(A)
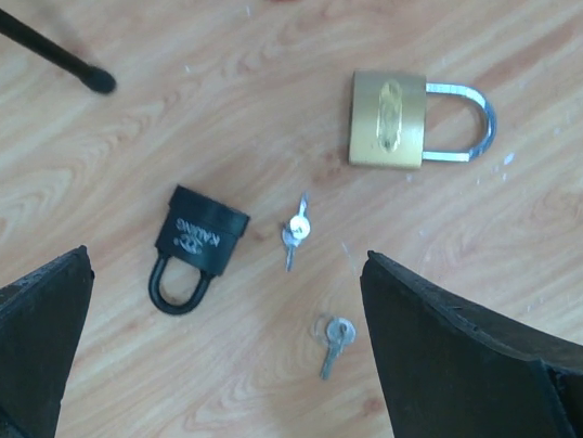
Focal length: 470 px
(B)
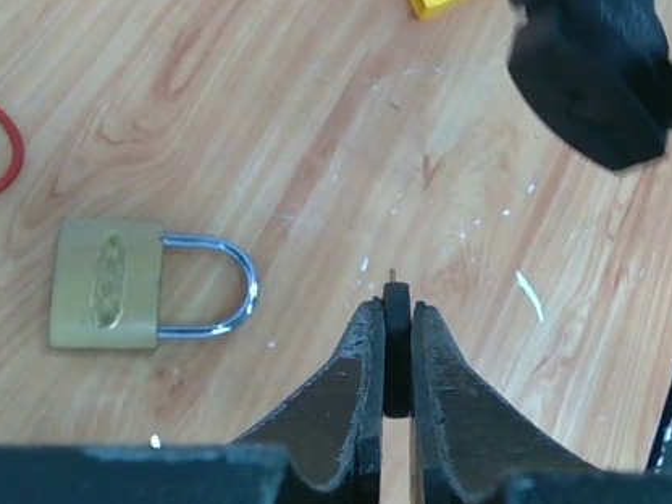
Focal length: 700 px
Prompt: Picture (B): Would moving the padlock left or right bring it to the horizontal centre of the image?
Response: right

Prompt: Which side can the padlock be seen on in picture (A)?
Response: right

